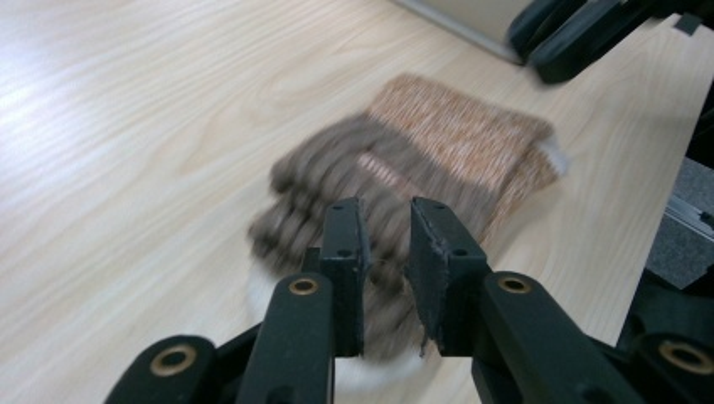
Let me know the depth of the point at x=162, y=165. Measure in centimetres. Return JSON.
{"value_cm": 21.3}
How far from the camera would you say the point at x=150, y=81 is (centimetres)? Return JSON.
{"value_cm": 24.8}
I need the actual distance from the point at x=287, y=310 to the point at x=160, y=41, not the on-screen one. Measure in centimetres. Return JSON.
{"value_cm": 28.5}
How far does the camera sit from the point at x=287, y=310 (centimetres)? Return JSON.
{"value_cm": 6.3}
